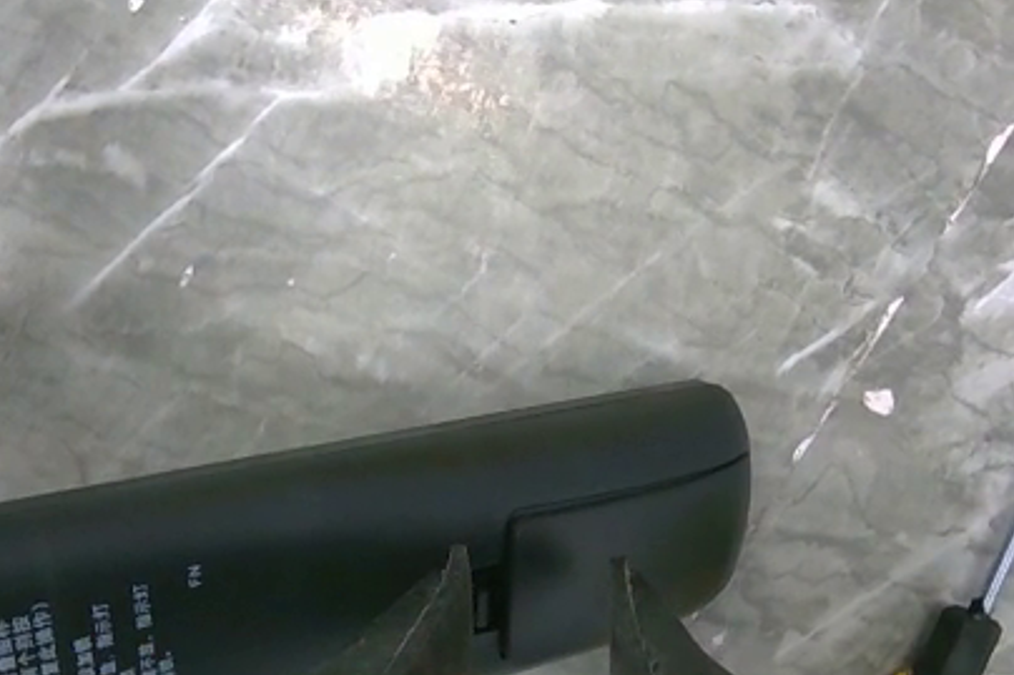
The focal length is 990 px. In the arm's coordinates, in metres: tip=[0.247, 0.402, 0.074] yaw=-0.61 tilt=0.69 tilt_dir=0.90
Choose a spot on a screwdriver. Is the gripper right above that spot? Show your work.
Screwdriver: at (997, 583)
Going straight down, the gripper lands at: (534, 576)
Error right in the picture ~ 0.099 m
Error up in the picture ~ -0.018 m
Picture right, in the arm's axes = (cos(yaw), sin(yaw)) = (cos(-0.61), sin(-0.61)) = (0.820, -0.573)
Picture up, in the arm's axes = (-sin(yaw), cos(yaw)) = (0.573, 0.820)
Move = error right * picture right + error up * picture up = 0.099 * (0.820, -0.573) + (-0.018) * (0.573, 0.820) = (0.071, -0.071) m
New position = tip + move = (0.247, 0.402) + (0.071, -0.071) = (0.318, 0.331) m
Distance to move = sqrt(0.071**2 + (-0.071)**2) = 0.100 m
Lined up (within 0.02 m)? 0.100 >= 0.02, so no
